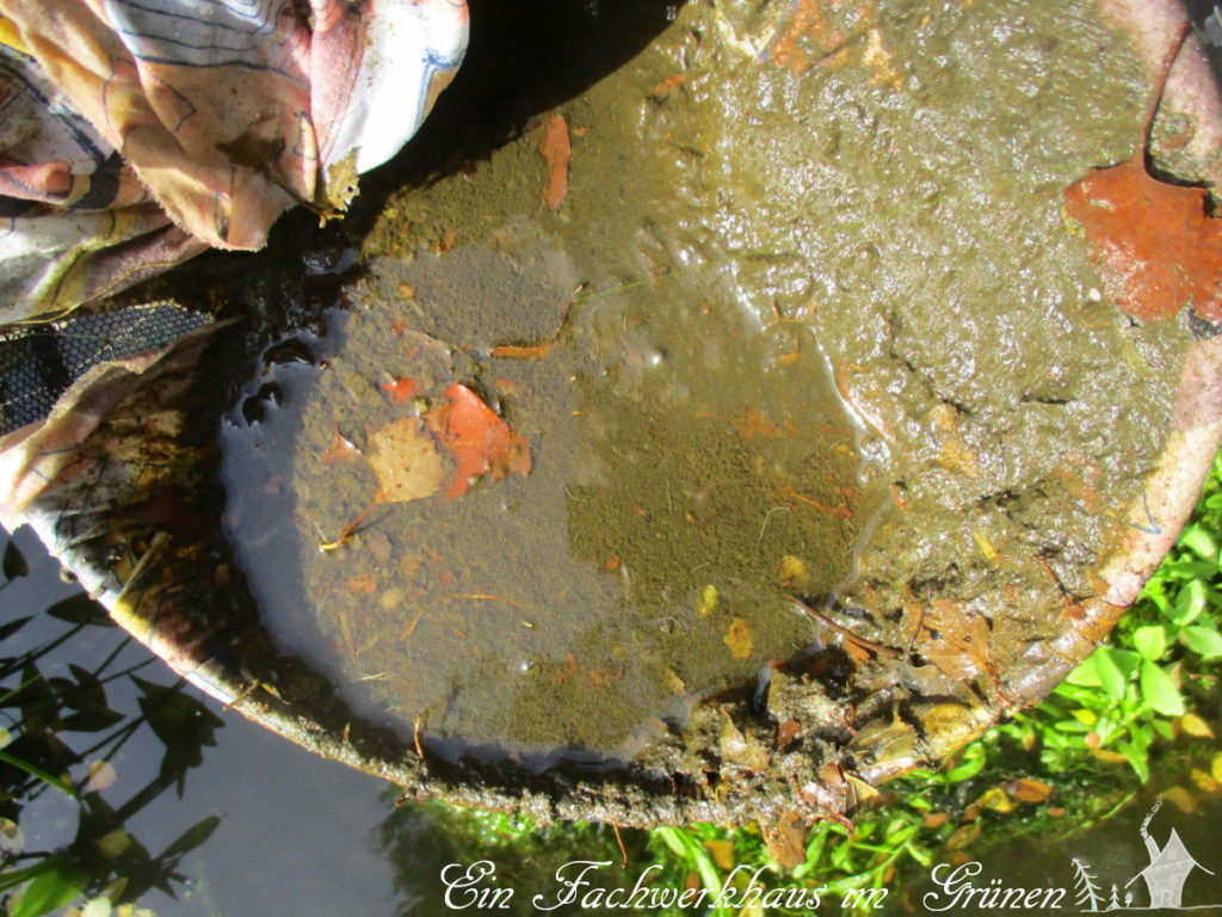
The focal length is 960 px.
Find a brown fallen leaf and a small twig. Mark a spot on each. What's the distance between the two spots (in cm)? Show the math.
Brown fallen leaf: pixel (399, 468), depth ≈ 29.7 cm
Small twig: pixel (847, 631), depth ≈ 29.4 cm
Offset in the image plane ≈ 14.7 cm
Depth offset = 29.7 − 29.4 = 0.3 cm
Straight-line distance = √(offset in the image plane² + depth offset²) = √(14.7² + 0.3²) = 14.7 cm
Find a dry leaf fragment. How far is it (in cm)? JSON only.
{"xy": [476, 441], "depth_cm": 29.7}
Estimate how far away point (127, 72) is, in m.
0.220
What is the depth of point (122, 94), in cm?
21.9
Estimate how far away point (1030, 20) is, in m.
0.243
